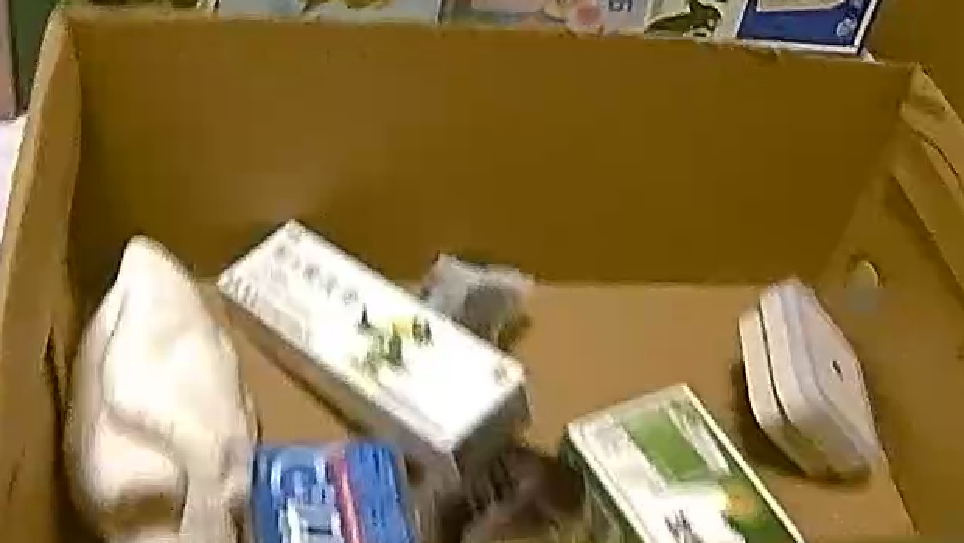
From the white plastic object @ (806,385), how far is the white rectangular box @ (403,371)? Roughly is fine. 15 centimetres
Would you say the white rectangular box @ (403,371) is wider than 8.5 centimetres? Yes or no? No
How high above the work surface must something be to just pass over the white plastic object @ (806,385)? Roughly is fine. 6 centimetres
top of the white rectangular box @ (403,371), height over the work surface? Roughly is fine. 6 centimetres
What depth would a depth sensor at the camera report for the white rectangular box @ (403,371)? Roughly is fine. 38 centimetres
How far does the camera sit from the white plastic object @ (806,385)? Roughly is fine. 40 centimetres
